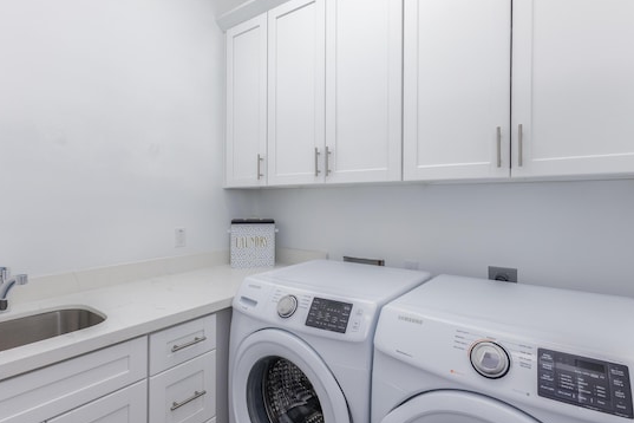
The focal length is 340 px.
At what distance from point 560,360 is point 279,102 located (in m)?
1.65

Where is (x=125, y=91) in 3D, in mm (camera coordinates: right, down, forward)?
(-981, -615, 1698)

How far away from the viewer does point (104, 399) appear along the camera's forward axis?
1.07m

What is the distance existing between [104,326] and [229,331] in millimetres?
552

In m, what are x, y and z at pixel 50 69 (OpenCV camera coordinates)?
(-1.16, -0.62, 1.42)

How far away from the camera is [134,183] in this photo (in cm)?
175

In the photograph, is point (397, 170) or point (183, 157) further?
point (183, 157)

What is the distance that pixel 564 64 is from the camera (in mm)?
1146

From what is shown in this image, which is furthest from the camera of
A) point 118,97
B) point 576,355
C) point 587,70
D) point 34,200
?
point 118,97

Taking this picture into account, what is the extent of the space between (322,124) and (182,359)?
1.23m

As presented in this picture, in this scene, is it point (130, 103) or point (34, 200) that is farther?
point (130, 103)

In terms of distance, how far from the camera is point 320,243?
2.14 metres

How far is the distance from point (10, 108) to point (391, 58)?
1587 mm

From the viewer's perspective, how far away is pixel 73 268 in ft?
5.02

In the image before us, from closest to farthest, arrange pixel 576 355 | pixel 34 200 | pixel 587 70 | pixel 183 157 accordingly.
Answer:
pixel 576 355 → pixel 587 70 → pixel 34 200 → pixel 183 157

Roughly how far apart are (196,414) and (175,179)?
3.95 ft

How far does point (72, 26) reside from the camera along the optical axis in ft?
4.88

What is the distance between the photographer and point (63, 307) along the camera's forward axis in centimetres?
136

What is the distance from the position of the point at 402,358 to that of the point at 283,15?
70.5 inches

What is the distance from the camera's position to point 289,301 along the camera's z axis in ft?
4.16

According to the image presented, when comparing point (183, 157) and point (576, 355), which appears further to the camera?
point (183, 157)

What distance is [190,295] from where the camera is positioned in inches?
58.8

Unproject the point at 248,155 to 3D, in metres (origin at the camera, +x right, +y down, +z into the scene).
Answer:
(-0.42, -0.35, 2.06)
